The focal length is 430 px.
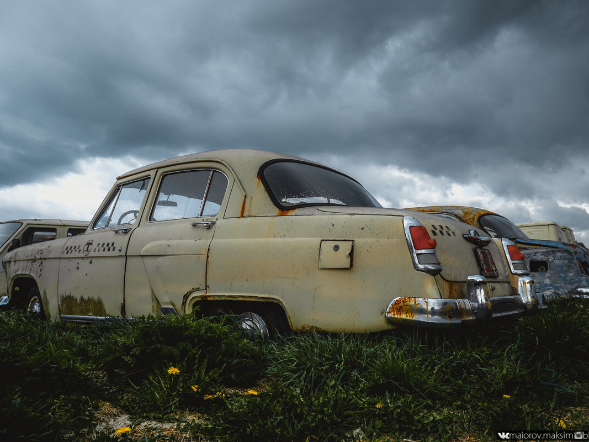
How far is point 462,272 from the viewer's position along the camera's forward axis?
2663 mm

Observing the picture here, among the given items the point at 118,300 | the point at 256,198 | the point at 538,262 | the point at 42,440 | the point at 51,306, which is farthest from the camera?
the point at 538,262

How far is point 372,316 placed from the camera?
2.49 meters

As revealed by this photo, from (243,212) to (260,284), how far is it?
1.82ft

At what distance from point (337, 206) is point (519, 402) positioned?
5.17ft

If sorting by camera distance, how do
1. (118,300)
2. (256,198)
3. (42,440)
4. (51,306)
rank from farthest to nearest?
(51,306) → (118,300) → (256,198) → (42,440)

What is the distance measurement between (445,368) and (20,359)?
2.31m

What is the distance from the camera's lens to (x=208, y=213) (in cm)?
329

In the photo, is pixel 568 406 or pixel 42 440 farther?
pixel 568 406

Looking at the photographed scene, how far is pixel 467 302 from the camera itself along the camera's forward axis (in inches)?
96.8

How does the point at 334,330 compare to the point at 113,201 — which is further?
the point at 113,201

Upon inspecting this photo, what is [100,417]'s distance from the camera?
7.20ft

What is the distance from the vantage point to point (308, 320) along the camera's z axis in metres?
2.64

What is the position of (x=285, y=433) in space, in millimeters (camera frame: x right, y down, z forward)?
(-41, 945, 1916)

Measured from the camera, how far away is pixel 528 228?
445 inches

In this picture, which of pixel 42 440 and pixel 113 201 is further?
pixel 113 201

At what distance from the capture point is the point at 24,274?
4889 millimetres

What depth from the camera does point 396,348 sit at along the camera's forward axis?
2597 millimetres

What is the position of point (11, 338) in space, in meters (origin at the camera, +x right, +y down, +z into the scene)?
(-2.15, 0.89, 3.29)

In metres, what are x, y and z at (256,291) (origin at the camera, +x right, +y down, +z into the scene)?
(-0.25, 0.46, 2.82)

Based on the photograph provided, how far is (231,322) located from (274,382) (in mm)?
746

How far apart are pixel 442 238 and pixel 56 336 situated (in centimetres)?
287

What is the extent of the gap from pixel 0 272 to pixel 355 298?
702 centimetres
